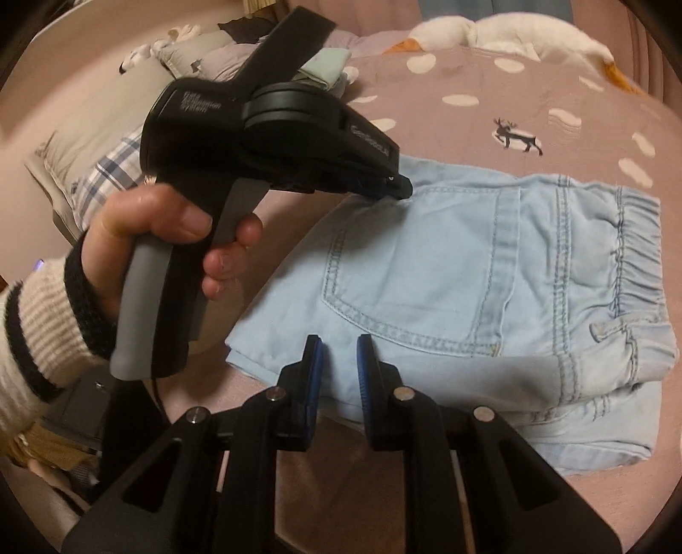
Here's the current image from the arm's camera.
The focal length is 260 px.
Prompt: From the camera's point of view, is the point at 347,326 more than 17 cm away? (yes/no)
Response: No.

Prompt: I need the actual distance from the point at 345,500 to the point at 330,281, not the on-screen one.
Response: As the crow flies, the point at 345,500 to the point at 330,281 is 12.0 cm.

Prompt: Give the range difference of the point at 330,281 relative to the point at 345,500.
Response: The point at 330,281 is farther from the camera than the point at 345,500 by 6.9 cm.

